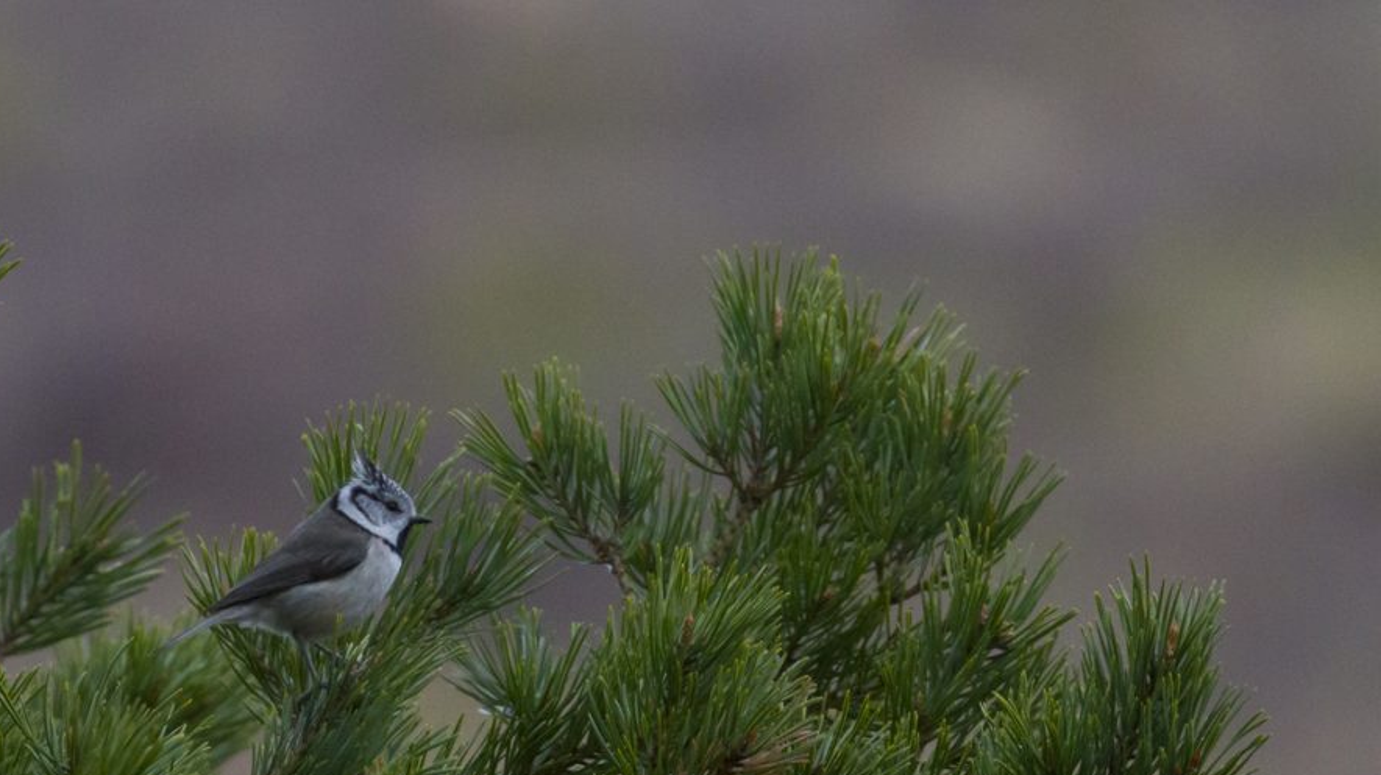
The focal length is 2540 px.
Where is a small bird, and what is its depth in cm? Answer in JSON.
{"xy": [326, 563], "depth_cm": 106.3}
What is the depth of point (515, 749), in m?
0.897
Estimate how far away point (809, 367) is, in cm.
101.1
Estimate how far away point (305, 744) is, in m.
0.852
